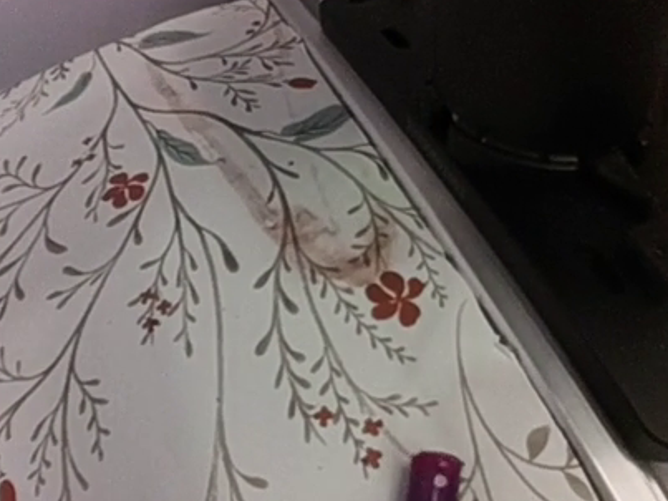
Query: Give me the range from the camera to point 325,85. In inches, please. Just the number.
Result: 7.4
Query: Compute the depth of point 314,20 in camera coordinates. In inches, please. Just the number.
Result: 8.6
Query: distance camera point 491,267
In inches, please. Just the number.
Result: 5.3
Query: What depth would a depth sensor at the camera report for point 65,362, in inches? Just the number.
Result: 5.2
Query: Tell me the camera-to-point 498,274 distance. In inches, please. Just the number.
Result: 5.2
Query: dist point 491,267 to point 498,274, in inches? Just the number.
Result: 0.1
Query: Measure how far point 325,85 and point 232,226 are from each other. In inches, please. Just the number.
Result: 2.6
